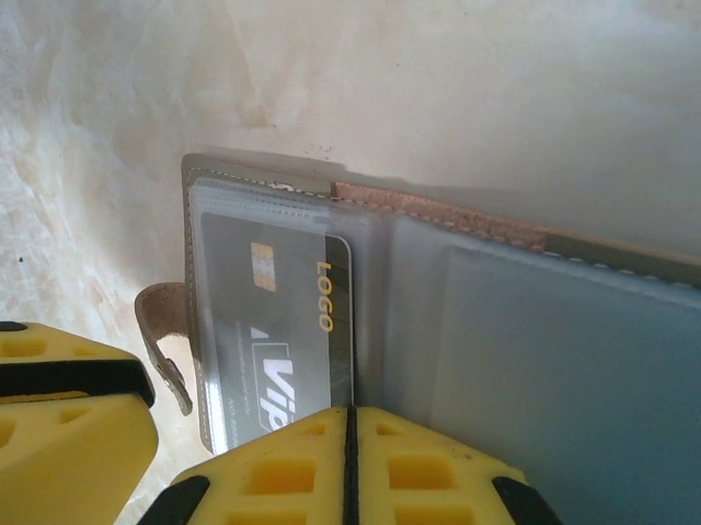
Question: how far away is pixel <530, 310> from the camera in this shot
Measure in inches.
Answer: Maybe 2.8 in.

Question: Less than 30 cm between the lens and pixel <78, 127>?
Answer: yes

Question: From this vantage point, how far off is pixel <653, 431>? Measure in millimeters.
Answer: 64 mm.

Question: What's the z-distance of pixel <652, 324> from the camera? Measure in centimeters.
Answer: That's 6.1 cm.

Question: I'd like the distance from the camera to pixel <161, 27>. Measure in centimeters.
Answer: Somewhere near 11.9 cm.

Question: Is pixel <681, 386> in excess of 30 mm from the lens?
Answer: yes

